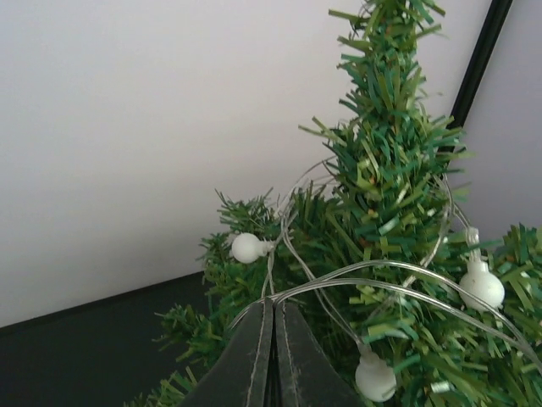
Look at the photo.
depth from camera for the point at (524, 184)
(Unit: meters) 0.75
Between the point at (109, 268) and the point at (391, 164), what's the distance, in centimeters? 53
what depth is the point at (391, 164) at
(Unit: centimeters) 12
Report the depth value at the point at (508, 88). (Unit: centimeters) 74
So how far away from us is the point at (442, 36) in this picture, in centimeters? 68
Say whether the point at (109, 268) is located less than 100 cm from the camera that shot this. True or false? true
